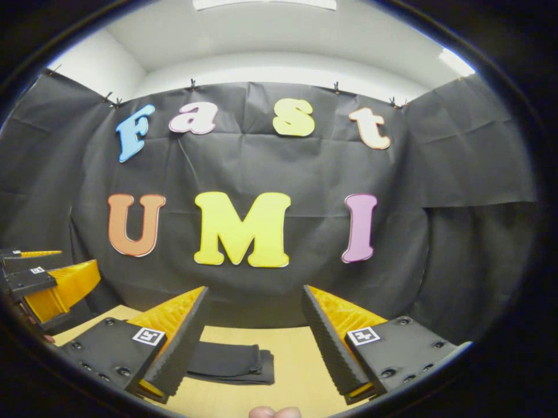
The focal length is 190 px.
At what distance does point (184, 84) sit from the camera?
856 millimetres

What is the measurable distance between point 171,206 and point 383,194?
0.923 meters

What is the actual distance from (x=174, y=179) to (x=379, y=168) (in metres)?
0.930

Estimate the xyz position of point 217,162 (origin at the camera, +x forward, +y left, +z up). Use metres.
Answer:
(0.728, 0.255, 0.225)

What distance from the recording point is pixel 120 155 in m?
0.666

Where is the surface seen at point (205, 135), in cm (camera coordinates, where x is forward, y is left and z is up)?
(74.1, 32.5, 38.6)

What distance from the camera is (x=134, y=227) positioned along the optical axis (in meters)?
0.623

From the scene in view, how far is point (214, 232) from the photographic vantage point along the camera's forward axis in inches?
26.52

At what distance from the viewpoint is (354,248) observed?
26.95 inches

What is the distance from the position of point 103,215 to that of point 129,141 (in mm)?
470

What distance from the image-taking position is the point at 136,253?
0.603m

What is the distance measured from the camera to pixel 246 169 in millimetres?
745

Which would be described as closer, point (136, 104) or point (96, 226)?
point (96, 226)

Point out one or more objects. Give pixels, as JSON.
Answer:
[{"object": "jeans", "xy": [229, 364]}, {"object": "table", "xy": [290, 359]}]

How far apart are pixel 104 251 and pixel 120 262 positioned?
0.403ft

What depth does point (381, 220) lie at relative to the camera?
2.387ft
